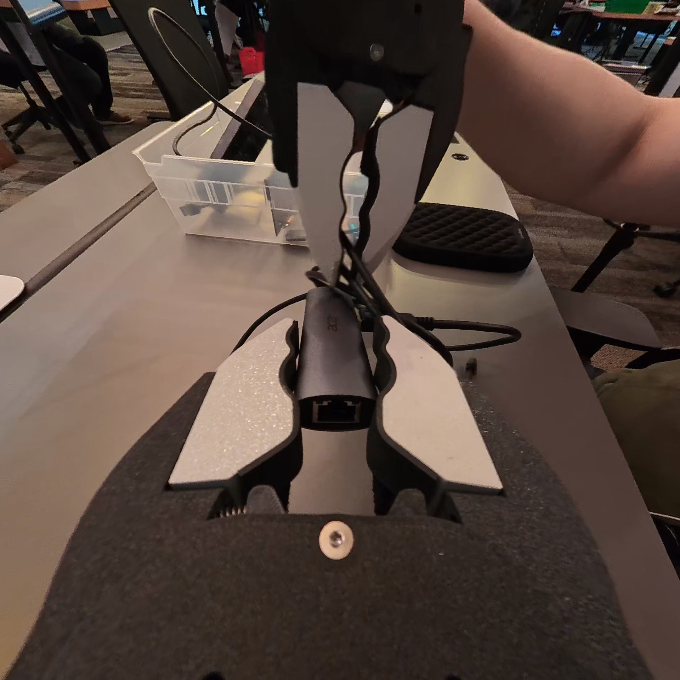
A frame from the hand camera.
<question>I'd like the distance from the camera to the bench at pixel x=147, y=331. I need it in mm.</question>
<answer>Depth: 287 mm.</answer>
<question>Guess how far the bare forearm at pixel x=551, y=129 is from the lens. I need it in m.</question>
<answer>The camera is 0.222 m from the bare forearm at pixel x=551, y=129.</answer>
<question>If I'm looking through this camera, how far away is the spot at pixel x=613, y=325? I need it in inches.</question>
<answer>The spot at pixel x=613, y=325 sits about 18.1 in away.</answer>
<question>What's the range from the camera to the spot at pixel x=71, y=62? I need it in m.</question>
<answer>Roughly 2.000 m.</answer>
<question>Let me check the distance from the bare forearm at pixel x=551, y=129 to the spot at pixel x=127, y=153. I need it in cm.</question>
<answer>Around 69.6 cm, point to point.</answer>
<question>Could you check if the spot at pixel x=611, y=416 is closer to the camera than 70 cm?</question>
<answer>yes</answer>
